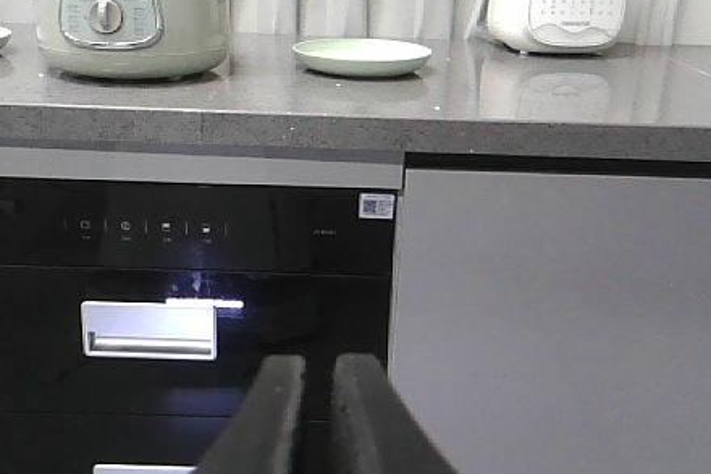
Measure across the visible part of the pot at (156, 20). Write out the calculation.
True size ≈ 23.1 cm
Opposite edges: (38, 17), (228, 23)
Size in pixels = √((228 − 38)² + (23 − 17)²) = 190 px
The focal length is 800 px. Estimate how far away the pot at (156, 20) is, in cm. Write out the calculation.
Distance = focal length × true size / size in pixels = 800 × 23.1 / 190 = 97.3 cm
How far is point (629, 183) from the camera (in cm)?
90.1
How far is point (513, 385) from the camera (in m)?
1.002
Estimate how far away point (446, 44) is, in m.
1.387
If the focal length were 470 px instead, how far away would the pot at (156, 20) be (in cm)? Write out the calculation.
Distance = focal length × true size / size in pixels = 470 × 23.1 / 190 = 57.1 cm
